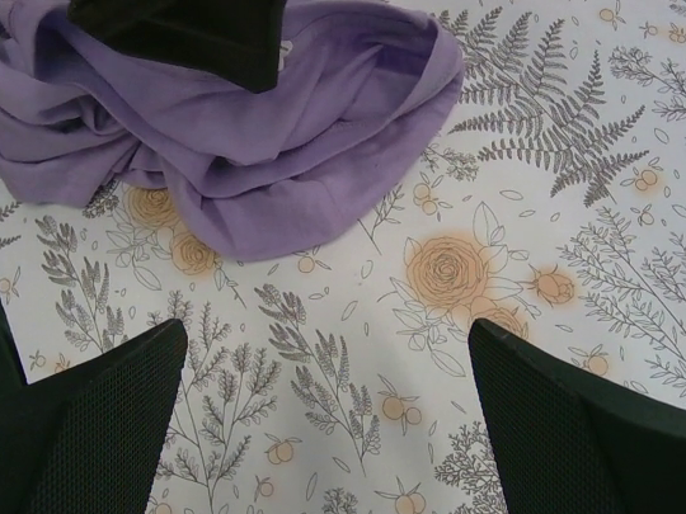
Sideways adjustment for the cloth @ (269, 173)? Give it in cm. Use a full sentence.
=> The sideways correction needed to align the end effector with the cloth @ (269, 173) is 3.2 cm left.
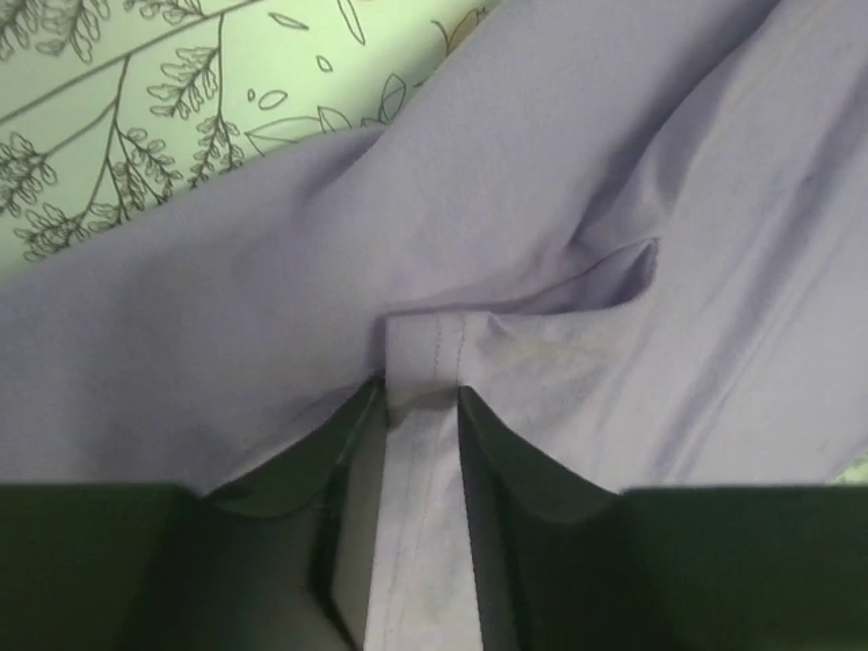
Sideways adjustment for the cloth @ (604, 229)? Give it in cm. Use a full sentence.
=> The sideways correction needed to align the end effector with the cloth @ (604, 229) is 5.8 cm right.
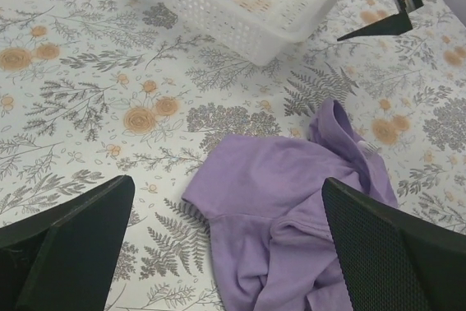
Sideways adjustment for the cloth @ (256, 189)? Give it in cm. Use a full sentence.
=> The sideways correction needed to align the end effector with the cloth @ (256, 189) is 3.0 cm right.
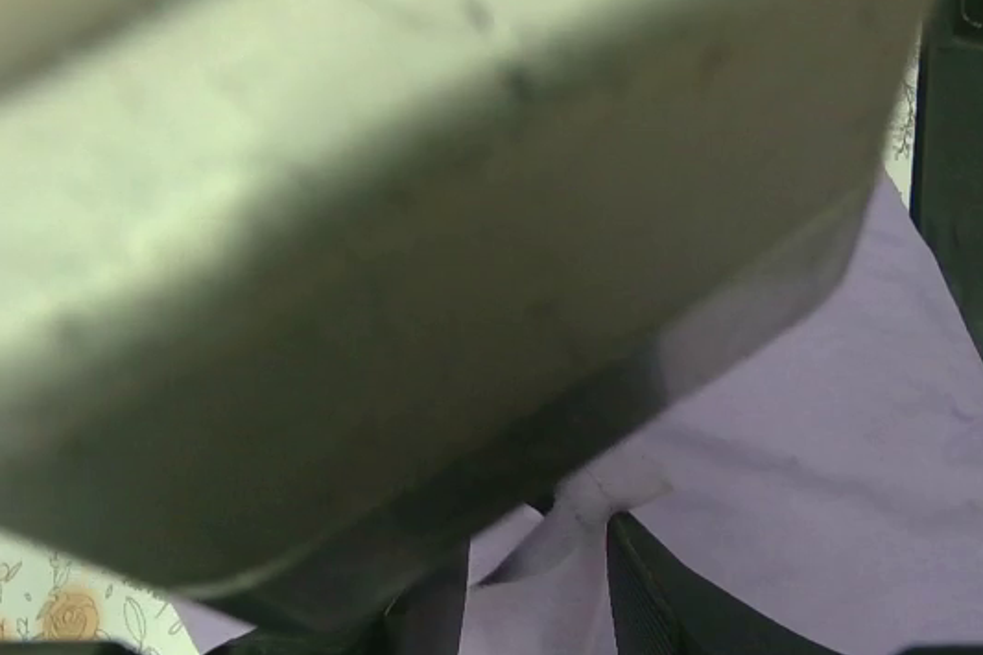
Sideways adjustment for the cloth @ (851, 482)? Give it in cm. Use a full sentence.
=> The sideways correction needed to align the end effector with the cloth @ (851, 482) is 13.4 cm right.
